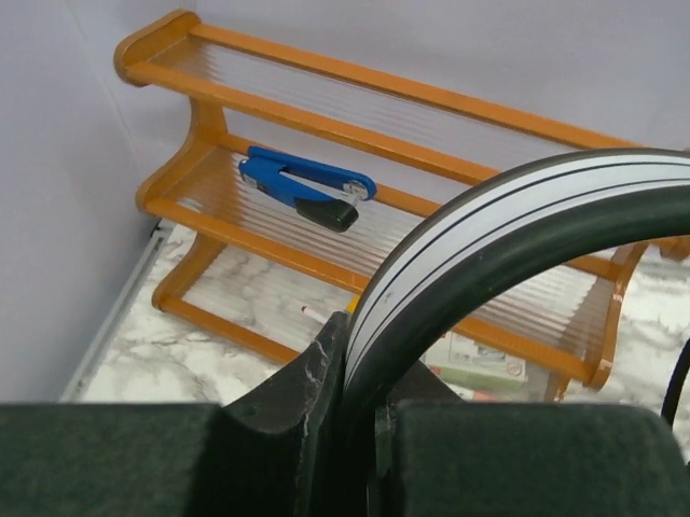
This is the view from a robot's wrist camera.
Relative to the camera, the blue clip at pixel (301,190) sits at a depth of 0.502 m.
As the crow flies, point (35,33) to the blue clip at pixel (301,190) is 0.310 m.
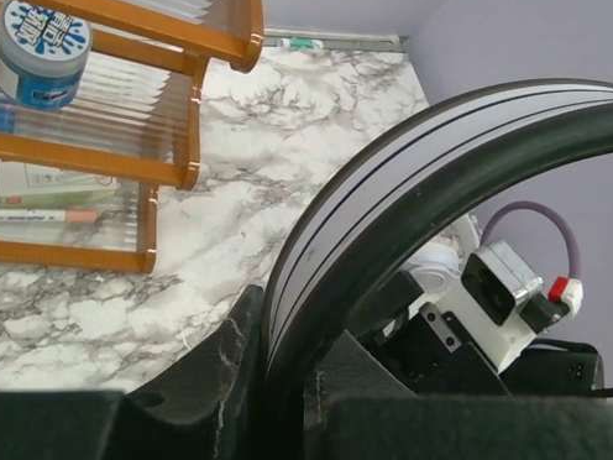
Relative to the camera, the small jar at pixel (43,50) sits at a depth of 0.393 m.
As the crow flies, the wooden rack at pixel (247,1) to the small jar at pixel (43,50) is 0.154 m.
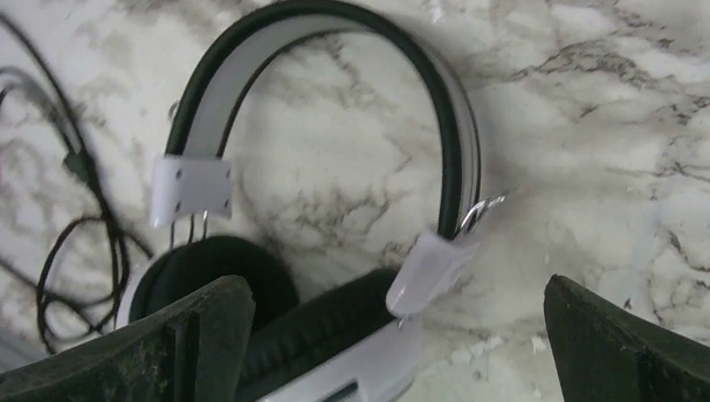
Relative to the camera, the headband at pixel (308,26) sits at a depth of 0.237 m.
As the crow flies, point (538,307) to the headband at pixel (308,26) is 0.167 m.
